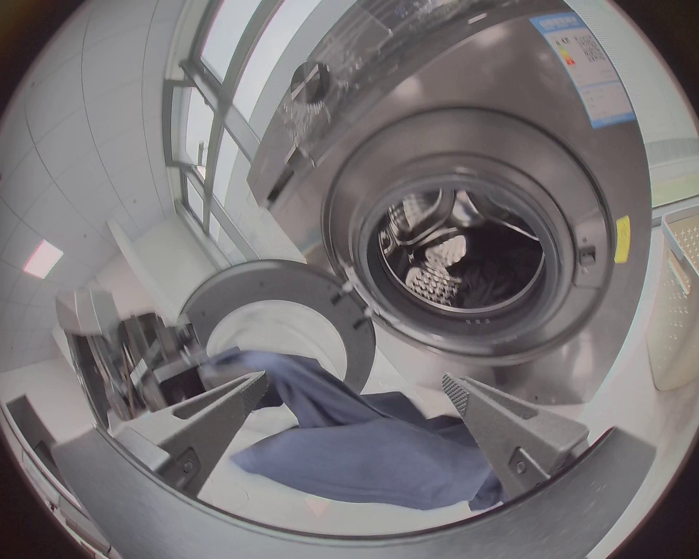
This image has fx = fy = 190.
The distance from the camera to point (360,130) is 0.19 meters.
The distance from the camera to point (466,302) is 0.41 meters.
The distance from the camera to point (198,264) is 3.00 meters.
The distance from the camera to point (426,155) is 0.18 meters.
The distance from the camera to point (337,146) is 0.21 meters.
The distance from the camera to point (451,221) is 0.47 meters.
The camera's distance to point (372,325) comes out to 0.42 meters.
